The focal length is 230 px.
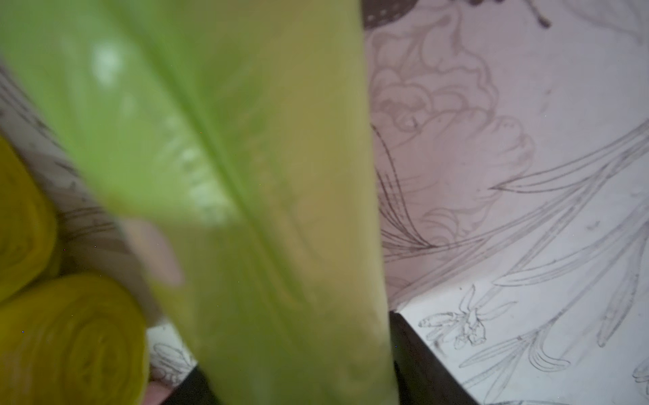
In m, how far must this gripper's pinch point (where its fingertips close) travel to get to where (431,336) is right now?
0.058

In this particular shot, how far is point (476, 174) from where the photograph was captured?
3.19 inches

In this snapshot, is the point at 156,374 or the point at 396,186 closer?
the point at 396,186

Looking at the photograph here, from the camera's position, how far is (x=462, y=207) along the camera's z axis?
8.6 centimetres

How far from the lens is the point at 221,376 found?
65mm

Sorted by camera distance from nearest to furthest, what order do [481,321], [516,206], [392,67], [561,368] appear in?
[392,67] < [516,206] < [481,321] < [561,368]

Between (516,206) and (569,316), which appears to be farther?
(569,316)

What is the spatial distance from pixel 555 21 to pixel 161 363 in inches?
7.22

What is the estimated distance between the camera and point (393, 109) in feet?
0.230

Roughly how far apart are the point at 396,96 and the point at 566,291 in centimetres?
12.4

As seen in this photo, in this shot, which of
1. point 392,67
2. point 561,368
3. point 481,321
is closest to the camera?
point 392,67

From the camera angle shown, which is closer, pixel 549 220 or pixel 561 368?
pixel 549 220

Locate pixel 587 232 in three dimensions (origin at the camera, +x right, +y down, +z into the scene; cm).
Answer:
(11.4, 1.3, 9.6)

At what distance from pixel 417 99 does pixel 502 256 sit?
75mm

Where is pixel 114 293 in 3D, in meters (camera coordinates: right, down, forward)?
(-0.069, 0.030, 0.077)

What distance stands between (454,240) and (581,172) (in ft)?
0.166

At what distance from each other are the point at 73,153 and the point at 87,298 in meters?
0.041

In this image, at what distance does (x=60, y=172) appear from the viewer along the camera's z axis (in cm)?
6.8

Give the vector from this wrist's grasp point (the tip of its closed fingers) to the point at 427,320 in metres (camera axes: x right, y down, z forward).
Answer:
(0.051, 0.002, 0.012)

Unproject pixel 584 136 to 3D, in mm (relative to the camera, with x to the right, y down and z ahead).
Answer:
(93, -20, 79)

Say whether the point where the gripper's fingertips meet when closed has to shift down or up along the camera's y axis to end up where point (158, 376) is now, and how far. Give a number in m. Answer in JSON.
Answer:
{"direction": "down", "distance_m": 0.025}

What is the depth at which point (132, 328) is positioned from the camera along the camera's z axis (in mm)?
78

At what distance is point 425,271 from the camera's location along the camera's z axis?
96 millimetres

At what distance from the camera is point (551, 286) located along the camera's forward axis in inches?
4.18

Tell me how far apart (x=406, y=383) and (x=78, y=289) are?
10.0cm

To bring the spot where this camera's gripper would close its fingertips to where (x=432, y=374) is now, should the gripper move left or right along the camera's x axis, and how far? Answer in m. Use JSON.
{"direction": "right", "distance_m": 0.028}

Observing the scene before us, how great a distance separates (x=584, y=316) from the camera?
117 mm
